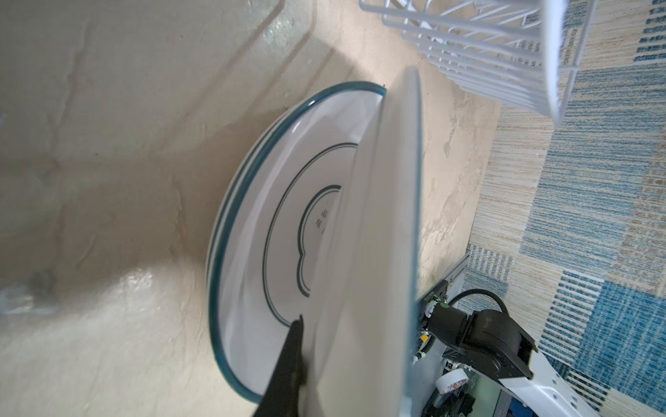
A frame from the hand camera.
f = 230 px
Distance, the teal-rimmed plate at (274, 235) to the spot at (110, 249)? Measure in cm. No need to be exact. 7
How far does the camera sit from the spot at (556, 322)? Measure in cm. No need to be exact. 56
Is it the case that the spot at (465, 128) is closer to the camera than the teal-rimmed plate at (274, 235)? no
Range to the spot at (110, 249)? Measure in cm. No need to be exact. 10
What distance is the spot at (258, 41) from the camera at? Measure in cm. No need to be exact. 12
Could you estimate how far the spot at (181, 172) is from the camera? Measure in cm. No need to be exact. 11
